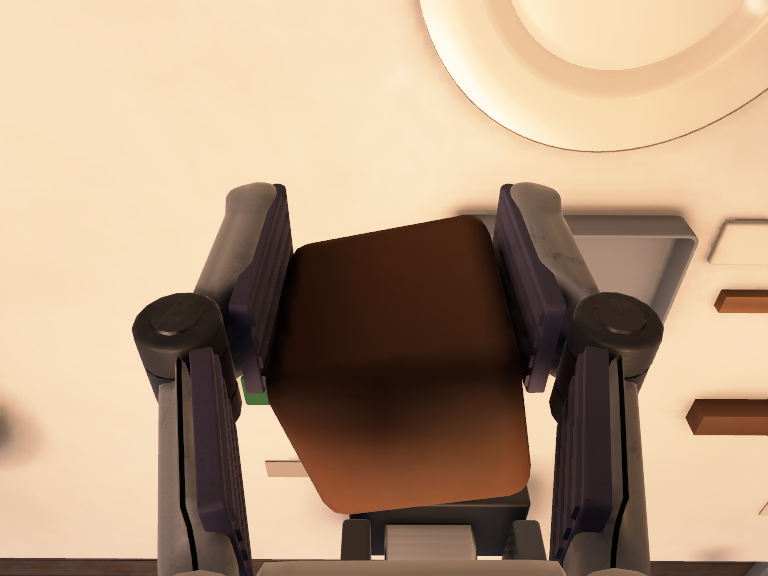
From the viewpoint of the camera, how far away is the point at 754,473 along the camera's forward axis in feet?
2.233

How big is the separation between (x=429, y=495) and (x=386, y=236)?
2.35 inches

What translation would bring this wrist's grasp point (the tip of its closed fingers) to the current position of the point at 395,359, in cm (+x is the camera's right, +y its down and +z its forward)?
(0.0, 2.0, -2.7)

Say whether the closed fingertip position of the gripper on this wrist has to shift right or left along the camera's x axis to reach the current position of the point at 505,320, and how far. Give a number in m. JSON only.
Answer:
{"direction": "right", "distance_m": 0.021}

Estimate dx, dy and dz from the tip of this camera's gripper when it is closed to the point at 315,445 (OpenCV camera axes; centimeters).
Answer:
(-1.6, 3.9, -1.6)

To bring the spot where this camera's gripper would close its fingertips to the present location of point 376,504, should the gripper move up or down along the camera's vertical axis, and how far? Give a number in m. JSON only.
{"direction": "down", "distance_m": 0.056}

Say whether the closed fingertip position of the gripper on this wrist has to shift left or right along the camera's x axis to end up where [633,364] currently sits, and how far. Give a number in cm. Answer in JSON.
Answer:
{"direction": "right", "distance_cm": 3.9}

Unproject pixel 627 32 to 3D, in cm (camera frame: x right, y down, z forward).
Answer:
(15.0, -15.7, 36.4)

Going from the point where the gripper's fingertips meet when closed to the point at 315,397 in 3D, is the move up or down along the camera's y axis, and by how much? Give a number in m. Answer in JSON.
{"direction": "down", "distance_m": 0.028}

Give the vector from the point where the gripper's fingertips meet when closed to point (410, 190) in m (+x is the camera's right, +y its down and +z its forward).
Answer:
(0.018, -0.066, 0.306)

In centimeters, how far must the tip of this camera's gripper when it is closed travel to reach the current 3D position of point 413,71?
28.3

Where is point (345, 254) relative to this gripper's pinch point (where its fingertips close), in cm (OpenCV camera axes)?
(-1.1, -0.1, 0.1)

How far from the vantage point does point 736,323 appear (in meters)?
0.529

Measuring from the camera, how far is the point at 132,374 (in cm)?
57.5

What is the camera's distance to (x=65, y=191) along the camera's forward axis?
444mm

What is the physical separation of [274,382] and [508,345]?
0.146 feet

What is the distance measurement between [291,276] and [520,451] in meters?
0.063

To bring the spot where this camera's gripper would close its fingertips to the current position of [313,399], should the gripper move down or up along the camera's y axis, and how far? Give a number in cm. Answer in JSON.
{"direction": "down", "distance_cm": 2.8}

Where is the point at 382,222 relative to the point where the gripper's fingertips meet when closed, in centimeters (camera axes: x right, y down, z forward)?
(-0.3, -4.4, 32.5)

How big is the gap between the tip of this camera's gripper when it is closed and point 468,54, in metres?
0.268
